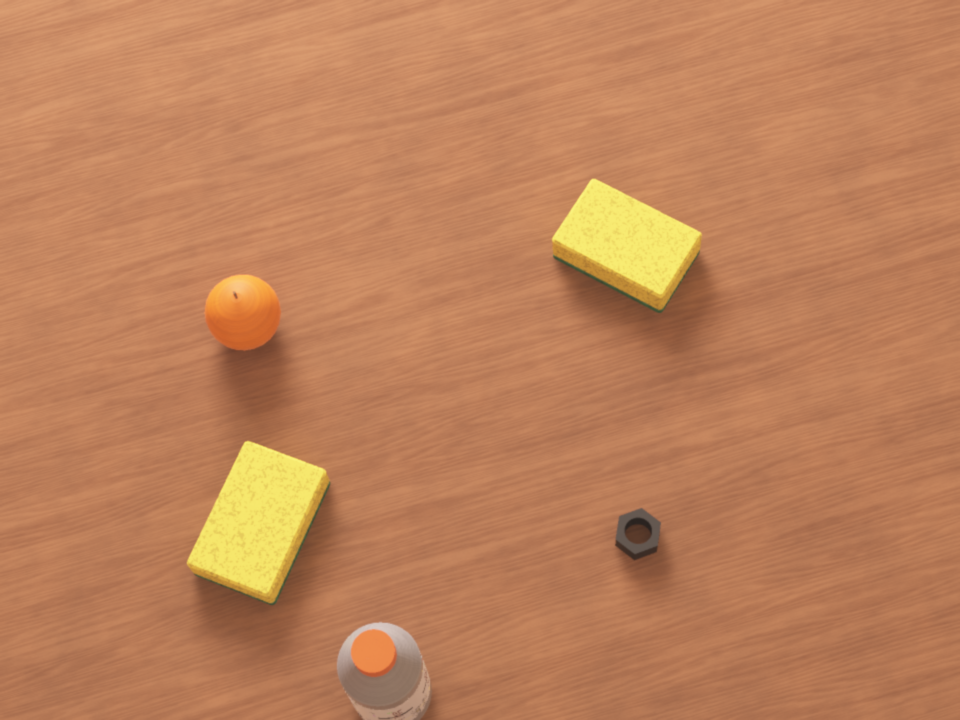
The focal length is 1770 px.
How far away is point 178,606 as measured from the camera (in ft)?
4.439

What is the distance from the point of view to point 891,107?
1.488 meters

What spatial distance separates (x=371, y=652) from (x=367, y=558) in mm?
165

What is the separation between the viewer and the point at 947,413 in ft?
4.523

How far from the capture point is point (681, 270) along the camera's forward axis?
1.411 m

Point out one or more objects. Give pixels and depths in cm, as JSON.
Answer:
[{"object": "bottle", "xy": [384, 673], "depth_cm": 120.6}, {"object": "nut", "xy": [641, 520], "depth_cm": 134.7}]

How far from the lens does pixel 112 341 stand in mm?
1444

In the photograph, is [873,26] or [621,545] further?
[873,26]

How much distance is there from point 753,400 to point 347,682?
39.8 centimetres

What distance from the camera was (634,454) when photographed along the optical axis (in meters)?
1.380

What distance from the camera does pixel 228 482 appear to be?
136.1 cm

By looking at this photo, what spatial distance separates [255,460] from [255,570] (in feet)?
0.289

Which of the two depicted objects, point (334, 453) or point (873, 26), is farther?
point (873, 26)

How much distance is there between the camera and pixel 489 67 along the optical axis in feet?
5.007

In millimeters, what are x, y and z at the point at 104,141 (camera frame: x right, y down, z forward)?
(-322, -187, 1519)

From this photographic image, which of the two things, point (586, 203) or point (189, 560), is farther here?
point (586, 203)

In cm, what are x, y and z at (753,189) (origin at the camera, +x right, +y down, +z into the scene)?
(22.6, -14.1, 146.5)

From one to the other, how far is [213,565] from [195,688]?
9.2 cm
